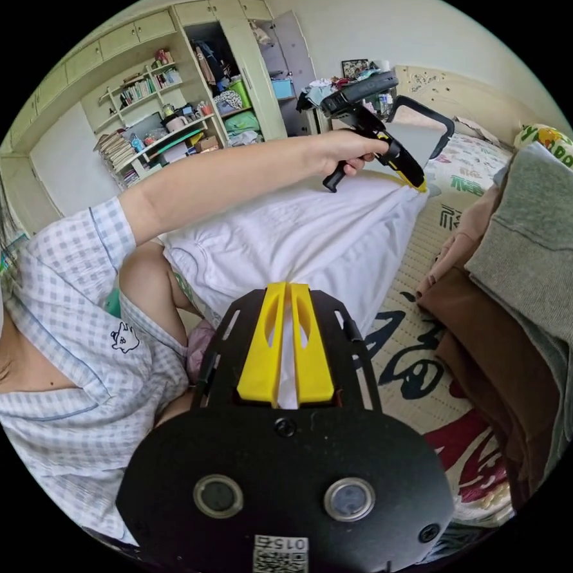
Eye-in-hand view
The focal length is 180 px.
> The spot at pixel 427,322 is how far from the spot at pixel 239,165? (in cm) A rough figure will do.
approx 29 cm
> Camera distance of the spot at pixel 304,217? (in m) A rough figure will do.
0.27 m or so.
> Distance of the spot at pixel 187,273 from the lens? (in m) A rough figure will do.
Roughly 0.30 m.
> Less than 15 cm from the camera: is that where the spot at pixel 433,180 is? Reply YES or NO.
NO.
